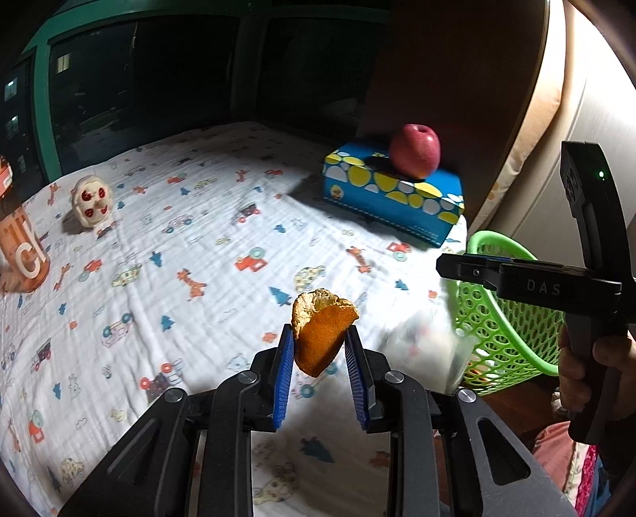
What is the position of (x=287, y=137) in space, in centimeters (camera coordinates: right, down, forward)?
(-8.6, -38.6, 63.0)

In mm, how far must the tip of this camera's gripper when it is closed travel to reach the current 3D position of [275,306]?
134

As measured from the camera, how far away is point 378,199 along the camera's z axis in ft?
1.18

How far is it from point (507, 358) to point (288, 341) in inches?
11.93

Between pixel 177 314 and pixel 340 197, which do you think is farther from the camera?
pixel 340 197

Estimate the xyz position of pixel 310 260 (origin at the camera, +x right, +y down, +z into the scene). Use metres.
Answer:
(-0.009, -0.013, 0.309)

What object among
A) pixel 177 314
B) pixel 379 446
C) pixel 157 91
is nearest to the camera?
pixel 379 446

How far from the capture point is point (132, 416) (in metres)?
0.14

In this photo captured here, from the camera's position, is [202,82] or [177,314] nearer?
[177,314]

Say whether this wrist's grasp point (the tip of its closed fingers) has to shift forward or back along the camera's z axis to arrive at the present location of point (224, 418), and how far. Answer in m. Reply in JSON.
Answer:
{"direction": "back", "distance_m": 0.076}

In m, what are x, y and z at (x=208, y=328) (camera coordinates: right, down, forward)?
(-0.110, 0.058, 0.224)

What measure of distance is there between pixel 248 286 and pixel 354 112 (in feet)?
1.80

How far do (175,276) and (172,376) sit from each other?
0.12 m

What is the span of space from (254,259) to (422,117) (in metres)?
0.40

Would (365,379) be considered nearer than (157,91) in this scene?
Yes

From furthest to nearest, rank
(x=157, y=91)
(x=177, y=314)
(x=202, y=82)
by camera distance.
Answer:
(x=202, y=82) → (x=157, y=91) → (x=177, y=314)

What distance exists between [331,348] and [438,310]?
0.689 feet

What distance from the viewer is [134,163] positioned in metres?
0.42

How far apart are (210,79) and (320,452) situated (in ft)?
2.80

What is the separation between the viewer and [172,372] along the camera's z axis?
0.608 feet

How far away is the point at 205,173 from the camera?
42.9 cm

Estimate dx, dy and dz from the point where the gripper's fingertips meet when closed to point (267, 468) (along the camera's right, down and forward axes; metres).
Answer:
(-0.039, 0.123, 0.015)

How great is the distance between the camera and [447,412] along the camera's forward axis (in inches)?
2.37

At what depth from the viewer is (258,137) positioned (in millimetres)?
606

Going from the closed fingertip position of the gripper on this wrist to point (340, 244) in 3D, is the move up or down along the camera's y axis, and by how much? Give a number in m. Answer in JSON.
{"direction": "up", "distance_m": 0.071}

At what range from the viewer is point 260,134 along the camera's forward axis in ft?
2.03

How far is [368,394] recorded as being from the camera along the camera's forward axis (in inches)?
2.74
